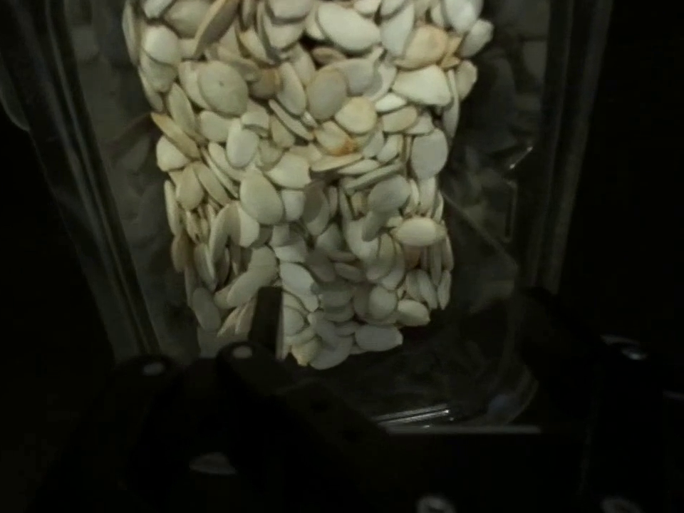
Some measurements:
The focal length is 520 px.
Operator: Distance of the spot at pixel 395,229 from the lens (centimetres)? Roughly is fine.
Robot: 19 centimeters
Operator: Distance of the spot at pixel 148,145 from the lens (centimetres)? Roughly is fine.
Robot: 16 centimeters
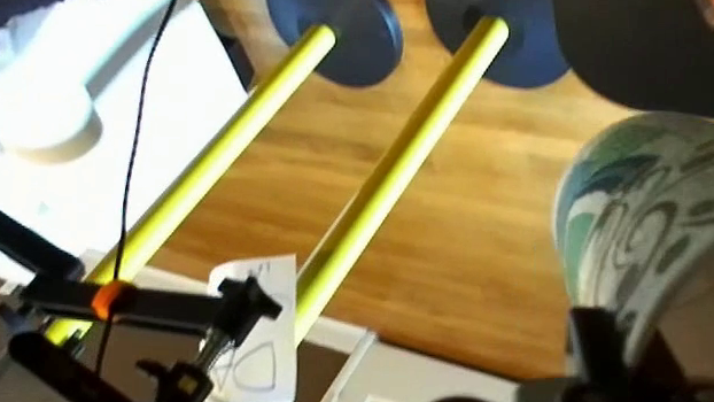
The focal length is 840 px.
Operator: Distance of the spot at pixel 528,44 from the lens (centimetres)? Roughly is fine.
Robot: 181 centimeters
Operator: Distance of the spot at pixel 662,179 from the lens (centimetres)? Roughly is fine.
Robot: 18 centimeters
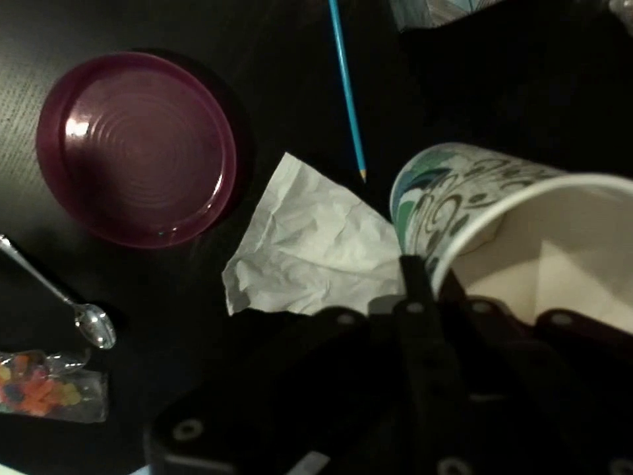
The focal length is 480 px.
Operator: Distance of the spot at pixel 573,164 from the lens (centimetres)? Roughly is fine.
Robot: 49 centimeters
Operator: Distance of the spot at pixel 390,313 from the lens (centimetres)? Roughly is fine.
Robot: 13 centimeters
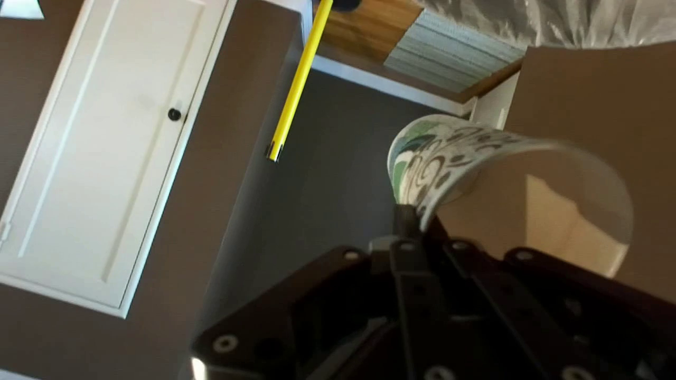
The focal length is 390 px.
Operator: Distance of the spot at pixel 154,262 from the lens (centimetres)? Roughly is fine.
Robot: 234 centimeters
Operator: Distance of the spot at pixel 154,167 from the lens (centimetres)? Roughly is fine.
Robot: 238 centimeters
